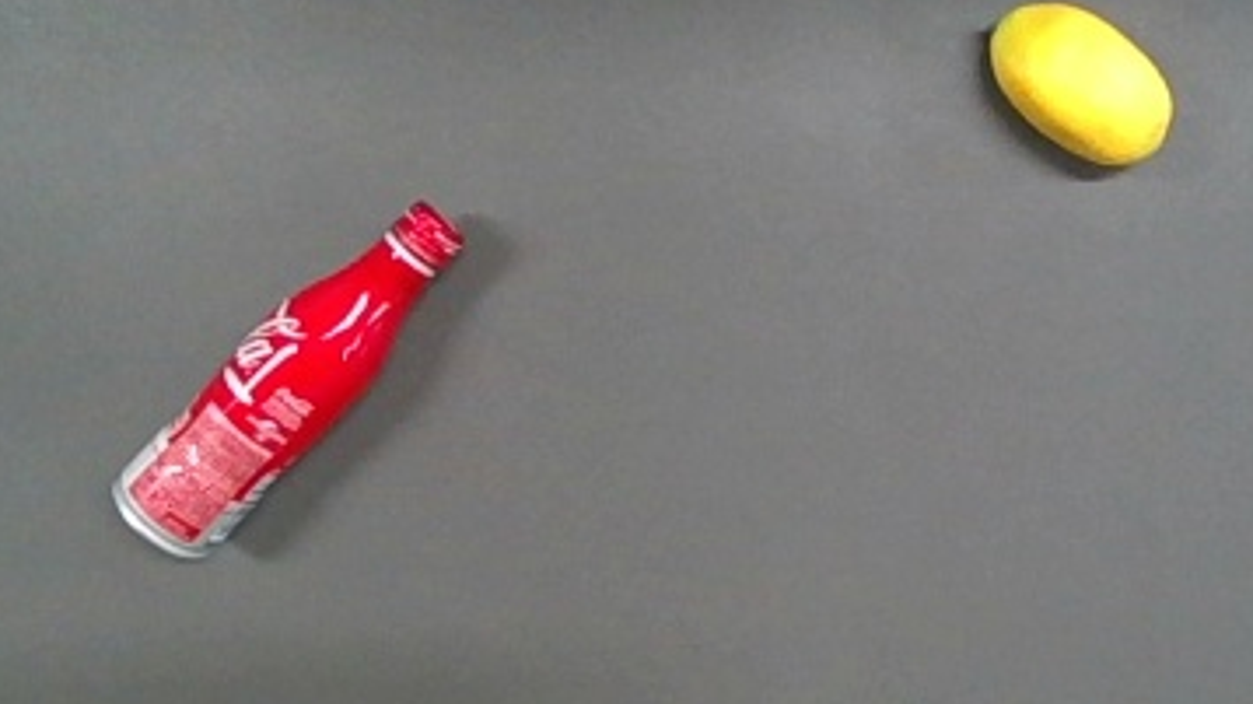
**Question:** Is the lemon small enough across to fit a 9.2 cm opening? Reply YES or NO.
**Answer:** YES

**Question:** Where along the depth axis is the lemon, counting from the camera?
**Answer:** about 53.8 cm

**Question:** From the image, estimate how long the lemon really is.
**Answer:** about 8.2 cm

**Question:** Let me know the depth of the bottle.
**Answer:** about 54.8 cm

